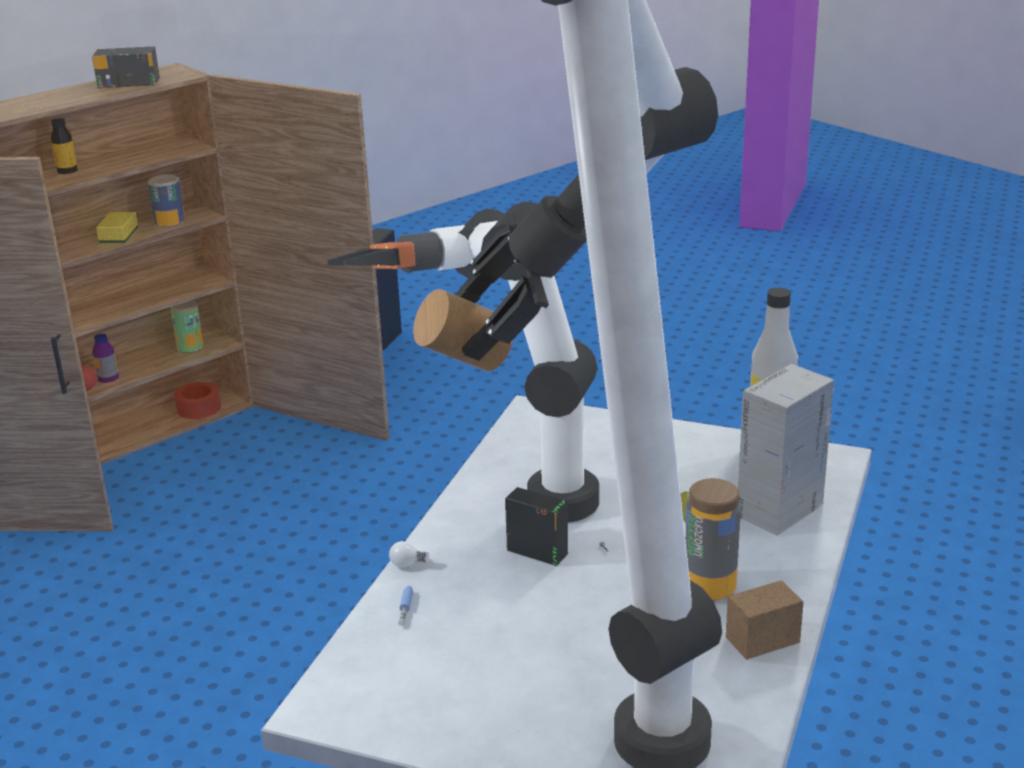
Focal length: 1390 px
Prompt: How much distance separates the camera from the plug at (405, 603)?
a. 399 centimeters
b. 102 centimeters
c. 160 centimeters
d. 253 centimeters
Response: c.

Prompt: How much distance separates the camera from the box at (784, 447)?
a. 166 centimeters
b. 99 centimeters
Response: a.

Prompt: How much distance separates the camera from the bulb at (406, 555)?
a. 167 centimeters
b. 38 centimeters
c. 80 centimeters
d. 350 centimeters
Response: a.

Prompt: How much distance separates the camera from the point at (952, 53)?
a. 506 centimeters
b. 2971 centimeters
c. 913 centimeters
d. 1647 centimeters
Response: a.

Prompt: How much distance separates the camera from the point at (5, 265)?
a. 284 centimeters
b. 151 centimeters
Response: a.

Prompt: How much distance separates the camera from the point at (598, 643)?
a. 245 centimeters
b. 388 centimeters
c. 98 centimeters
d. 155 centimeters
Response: d.

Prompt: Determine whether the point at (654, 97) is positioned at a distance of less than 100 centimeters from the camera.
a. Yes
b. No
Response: b.

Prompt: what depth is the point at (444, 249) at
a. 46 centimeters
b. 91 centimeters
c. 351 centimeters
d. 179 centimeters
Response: d.

